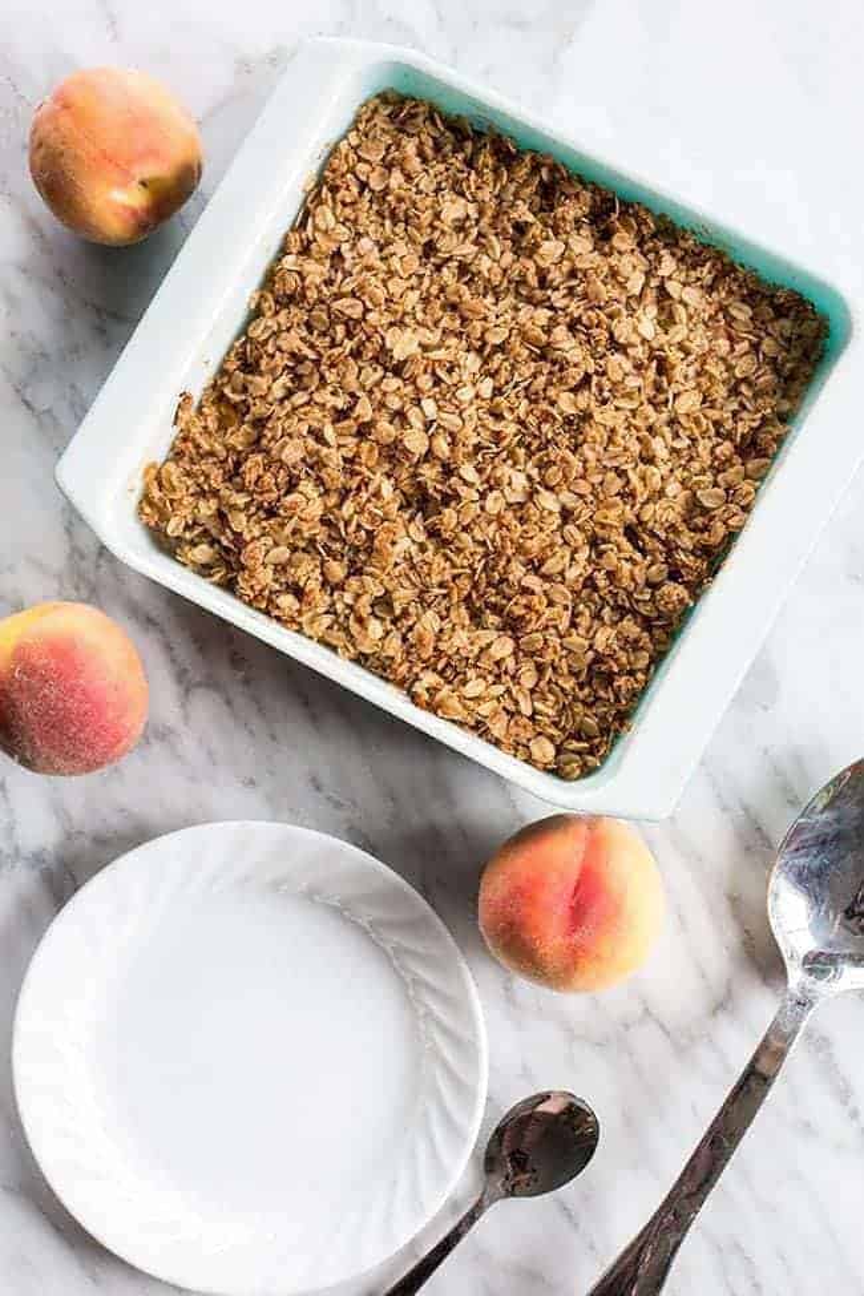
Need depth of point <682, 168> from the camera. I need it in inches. 37.5 in
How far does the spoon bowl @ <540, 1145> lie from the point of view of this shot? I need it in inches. 37.1 in
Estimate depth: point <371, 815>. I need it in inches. 37.7 in
